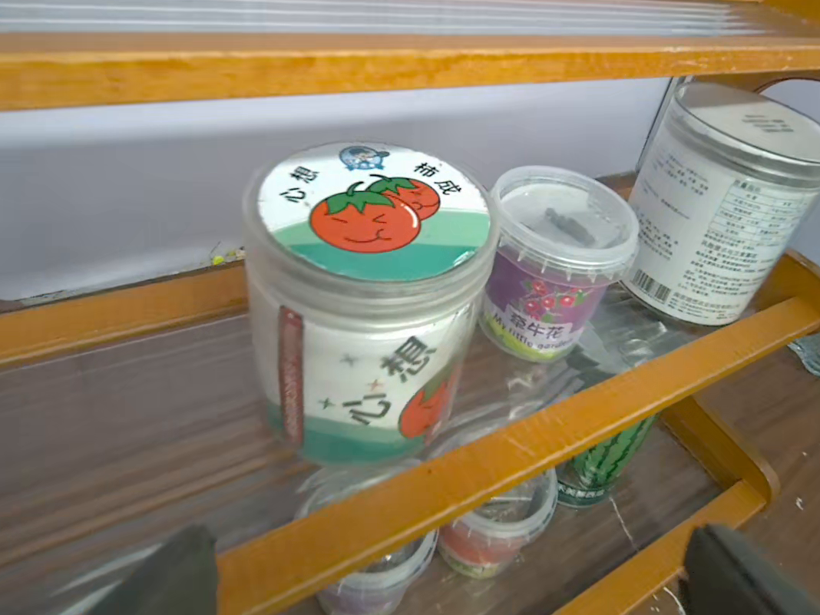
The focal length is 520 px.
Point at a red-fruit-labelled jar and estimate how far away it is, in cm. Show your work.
Pixel: (569, 228)
Edge pixels: (553, 358), (568, 170)
Size in pixels = sqrt((568 - 553)^2 + (358 - 170)^2) = 189 px
Real size: about 8.4 cm
Distance = focal length * real size / size in pixels = 520 * 8.4 / 189 = 23.1 cm
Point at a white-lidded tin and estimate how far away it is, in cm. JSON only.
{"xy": [742, 160], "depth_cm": 23.7}
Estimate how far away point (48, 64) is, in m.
0.089
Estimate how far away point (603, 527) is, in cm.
35.2
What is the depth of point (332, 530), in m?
0.170
